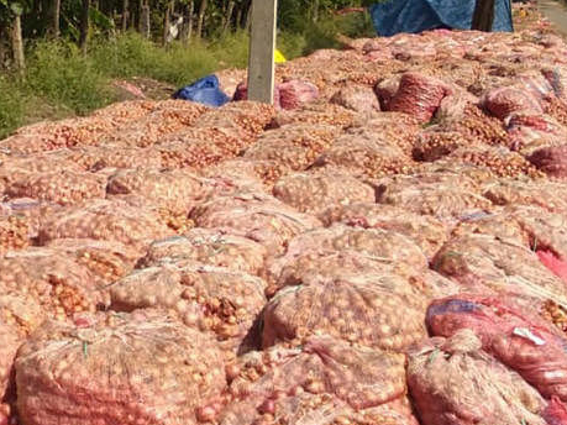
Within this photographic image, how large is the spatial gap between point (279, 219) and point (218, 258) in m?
0.77

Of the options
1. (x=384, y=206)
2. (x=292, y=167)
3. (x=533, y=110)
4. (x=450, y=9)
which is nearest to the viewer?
(x=384, y=206)

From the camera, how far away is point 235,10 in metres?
29.9

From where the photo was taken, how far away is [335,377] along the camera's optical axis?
2.46m

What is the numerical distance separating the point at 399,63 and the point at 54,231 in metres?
9.81

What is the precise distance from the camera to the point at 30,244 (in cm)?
357

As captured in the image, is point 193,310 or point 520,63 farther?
point 520,63

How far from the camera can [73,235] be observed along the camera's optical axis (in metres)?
3.51

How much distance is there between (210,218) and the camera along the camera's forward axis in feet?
12.9

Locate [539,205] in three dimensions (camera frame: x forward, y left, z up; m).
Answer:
(4.61, -1.27, 0.01)

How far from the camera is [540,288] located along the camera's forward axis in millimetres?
3322

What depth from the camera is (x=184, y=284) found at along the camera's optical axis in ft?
9.59

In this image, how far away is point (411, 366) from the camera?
2.63 metres

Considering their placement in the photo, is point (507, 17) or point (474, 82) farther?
point (507, 17)

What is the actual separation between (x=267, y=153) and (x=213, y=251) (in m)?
2.49

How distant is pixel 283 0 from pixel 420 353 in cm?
2582

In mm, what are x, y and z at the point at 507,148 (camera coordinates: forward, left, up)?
(6269, -1508, 415)

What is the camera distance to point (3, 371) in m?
2.34

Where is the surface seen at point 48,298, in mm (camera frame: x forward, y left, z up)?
(2837, 825, -299)

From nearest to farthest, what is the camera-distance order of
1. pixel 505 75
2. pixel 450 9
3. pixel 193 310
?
1. pixel 193 310
2. pixel 505 75
3. pixel 450 9

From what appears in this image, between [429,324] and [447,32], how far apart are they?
1780 cm

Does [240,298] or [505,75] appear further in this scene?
[505,75]

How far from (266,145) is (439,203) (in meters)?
1.78
